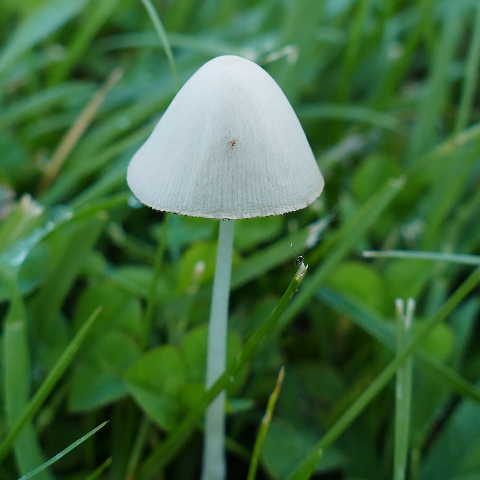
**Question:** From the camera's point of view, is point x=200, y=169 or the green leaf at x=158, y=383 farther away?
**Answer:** The green leaf at x=158, y=383.

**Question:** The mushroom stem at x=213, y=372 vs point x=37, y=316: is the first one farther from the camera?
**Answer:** No.

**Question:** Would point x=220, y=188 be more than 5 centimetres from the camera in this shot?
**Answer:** Yes.

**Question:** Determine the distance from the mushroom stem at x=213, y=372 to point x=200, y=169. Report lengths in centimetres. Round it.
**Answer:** Looks like 4 centimetres.

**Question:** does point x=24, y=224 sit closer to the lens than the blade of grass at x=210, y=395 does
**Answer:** No.

